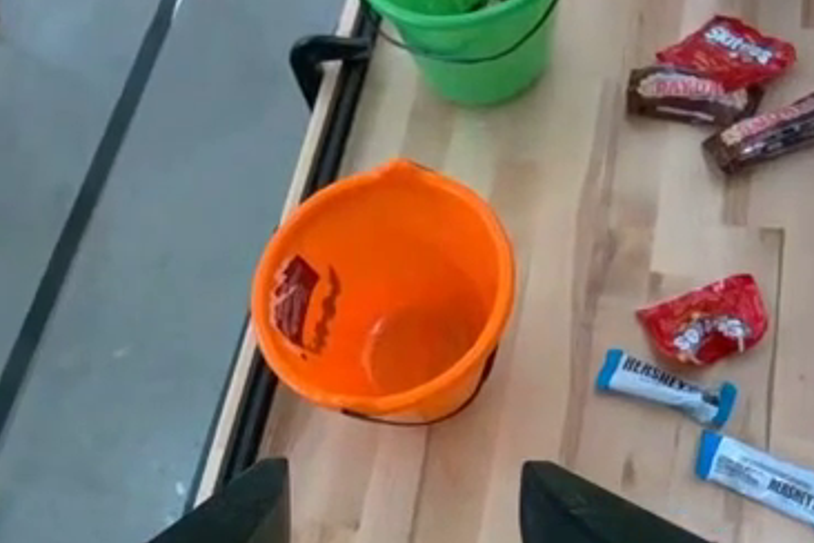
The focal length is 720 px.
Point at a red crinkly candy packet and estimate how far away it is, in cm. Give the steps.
Pixel: (703, 326)
Edge pixels: (654, 343), (761, 305)
Apparent size = √((761 - 654)² + (343 - 305)²) = 114 px
Actual size ≈ 7.6 cm
Depth = focal length · actual size / apparent size = 720 · 7.6 / 114 = 48.0 cm
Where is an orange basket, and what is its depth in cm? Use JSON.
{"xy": [383, 288], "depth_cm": 55.9}
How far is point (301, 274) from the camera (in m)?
0.51
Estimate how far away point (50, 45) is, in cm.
216.5
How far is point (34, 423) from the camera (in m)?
1.70
